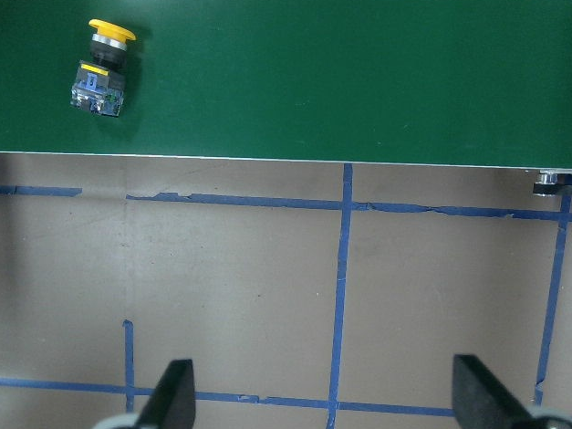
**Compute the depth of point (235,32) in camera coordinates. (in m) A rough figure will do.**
0.38 metres

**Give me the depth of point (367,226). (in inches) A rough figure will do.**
18 inches

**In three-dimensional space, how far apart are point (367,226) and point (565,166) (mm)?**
193 millimetres

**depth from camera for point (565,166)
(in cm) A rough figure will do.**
38 centimetres

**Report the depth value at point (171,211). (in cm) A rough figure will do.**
47 centimetres

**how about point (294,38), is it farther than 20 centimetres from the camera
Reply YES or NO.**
YES

